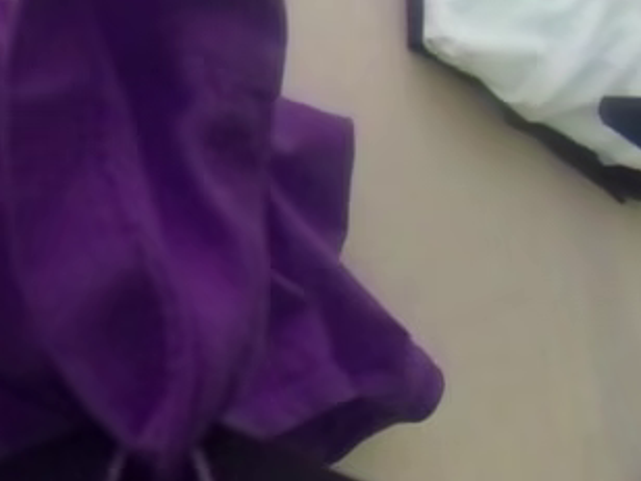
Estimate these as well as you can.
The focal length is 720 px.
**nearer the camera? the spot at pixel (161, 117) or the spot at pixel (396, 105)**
It looks like the spot at pixel (161, 117) is nearer.

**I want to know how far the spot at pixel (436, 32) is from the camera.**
It's about 42.9 cm away.

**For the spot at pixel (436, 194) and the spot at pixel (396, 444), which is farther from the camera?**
Looks like the spot at pixel (436, 194).

